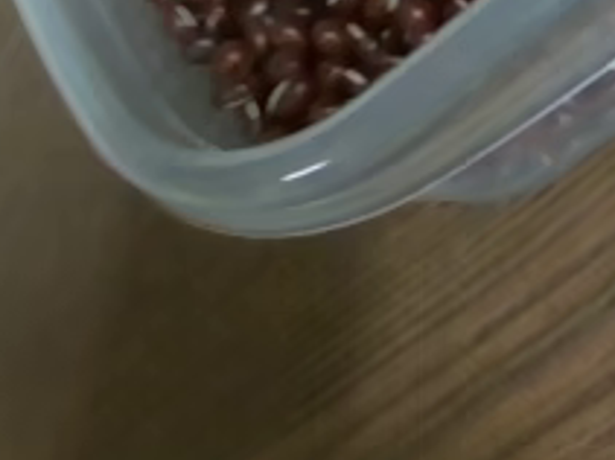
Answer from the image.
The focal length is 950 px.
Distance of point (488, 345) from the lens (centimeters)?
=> The camera is 17.9 centimetres from point (488, 345).
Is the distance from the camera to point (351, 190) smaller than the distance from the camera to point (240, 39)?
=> yes
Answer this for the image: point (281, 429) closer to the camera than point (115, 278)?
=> yes
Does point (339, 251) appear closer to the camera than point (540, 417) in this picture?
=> no
